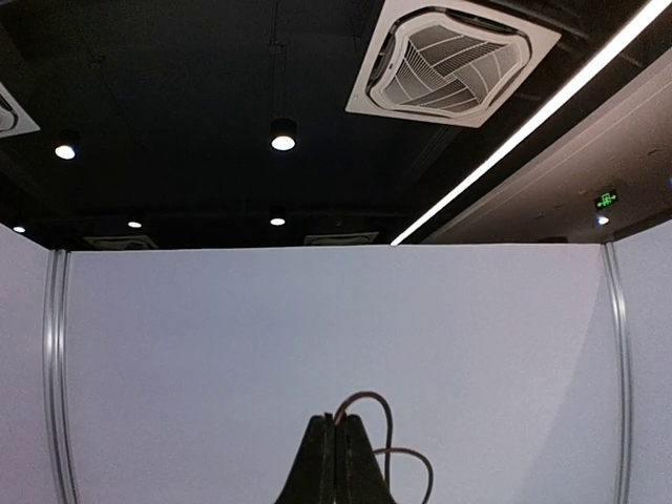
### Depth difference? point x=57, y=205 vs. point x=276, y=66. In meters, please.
1.03

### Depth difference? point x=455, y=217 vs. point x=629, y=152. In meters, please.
1.59

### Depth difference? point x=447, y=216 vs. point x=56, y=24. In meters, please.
2.21

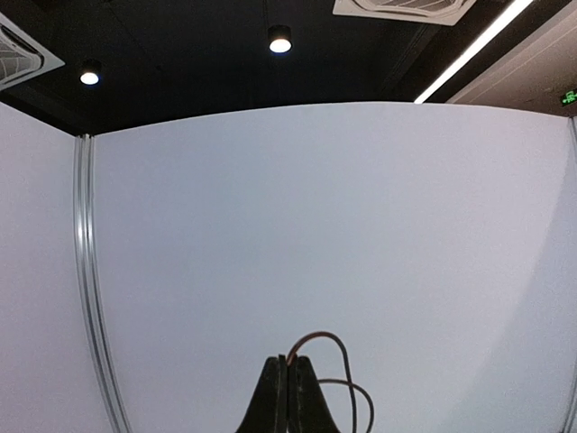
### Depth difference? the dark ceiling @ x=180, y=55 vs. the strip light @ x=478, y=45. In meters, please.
1.33

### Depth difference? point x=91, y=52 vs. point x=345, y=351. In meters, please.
2.15

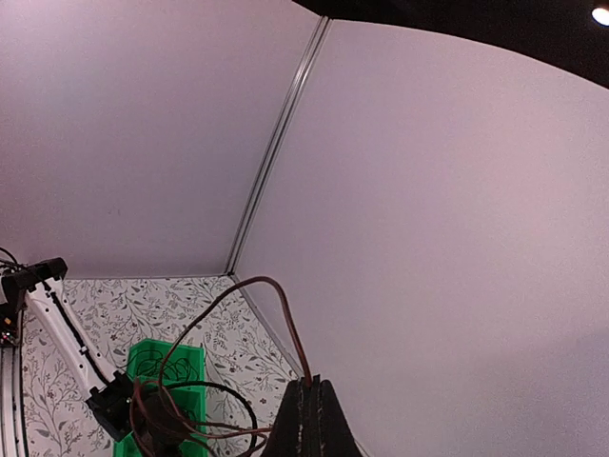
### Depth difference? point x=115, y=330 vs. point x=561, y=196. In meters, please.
0.29

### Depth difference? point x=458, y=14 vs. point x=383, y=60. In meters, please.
1.54

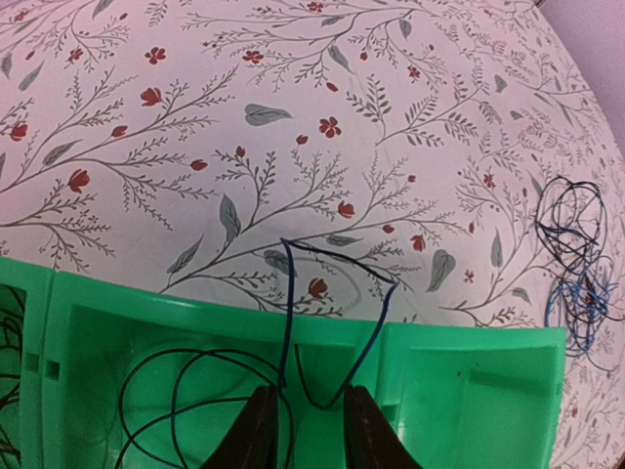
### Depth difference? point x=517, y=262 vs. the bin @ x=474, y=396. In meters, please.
0.05

